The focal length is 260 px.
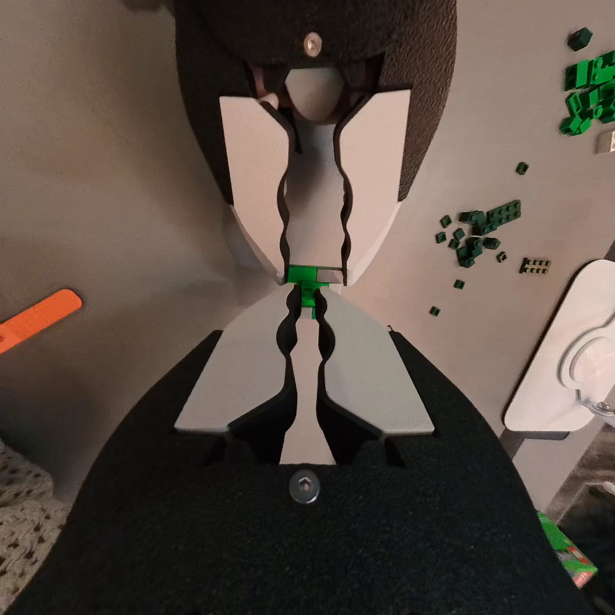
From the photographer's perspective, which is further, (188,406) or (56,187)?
(56,187)

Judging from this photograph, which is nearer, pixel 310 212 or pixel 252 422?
pixel 252 422

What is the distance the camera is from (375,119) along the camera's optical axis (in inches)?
3.90

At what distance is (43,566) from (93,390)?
0.682 ft

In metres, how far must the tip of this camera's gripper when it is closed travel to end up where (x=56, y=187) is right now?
0.17

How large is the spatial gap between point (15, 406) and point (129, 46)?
25.9cm

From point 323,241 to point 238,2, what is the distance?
140 millimetres

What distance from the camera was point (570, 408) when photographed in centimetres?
35.0

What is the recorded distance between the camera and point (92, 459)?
0.23m

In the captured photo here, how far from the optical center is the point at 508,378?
311 millimetres

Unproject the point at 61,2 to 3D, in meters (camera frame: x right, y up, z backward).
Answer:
(-0.130, 0.161, -0.136)

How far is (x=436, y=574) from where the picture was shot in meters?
0.04

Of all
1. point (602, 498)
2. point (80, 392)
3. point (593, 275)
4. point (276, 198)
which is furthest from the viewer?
point (602, 498)

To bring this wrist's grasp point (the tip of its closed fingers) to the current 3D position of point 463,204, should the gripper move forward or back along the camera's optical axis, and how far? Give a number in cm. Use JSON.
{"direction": "forward", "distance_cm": 8.1}

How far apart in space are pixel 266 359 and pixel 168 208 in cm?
15.2

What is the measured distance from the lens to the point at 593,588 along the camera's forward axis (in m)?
2.16

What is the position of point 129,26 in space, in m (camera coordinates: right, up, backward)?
(-0.100, 0.157, -0.145)

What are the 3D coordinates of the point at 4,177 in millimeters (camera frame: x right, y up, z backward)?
(-180, 77, -154)

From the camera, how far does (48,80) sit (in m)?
0.14

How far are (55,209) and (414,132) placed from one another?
21.2 cm

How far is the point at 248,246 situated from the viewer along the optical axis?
19.7cm

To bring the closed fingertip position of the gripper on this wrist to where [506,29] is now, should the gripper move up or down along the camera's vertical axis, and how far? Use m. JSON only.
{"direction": "up", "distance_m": 0.192}

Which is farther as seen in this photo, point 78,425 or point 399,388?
point 78,425

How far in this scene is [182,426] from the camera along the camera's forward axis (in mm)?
63

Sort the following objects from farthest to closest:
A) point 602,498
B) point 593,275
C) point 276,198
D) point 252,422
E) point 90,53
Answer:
1. point 602,498
2. point 593,275
3. point 90,53
4. point 276,198
5. point 252,422

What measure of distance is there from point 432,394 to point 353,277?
87 millimetres

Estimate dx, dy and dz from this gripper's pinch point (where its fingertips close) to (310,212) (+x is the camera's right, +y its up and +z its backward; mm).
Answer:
(2, 64, -56)
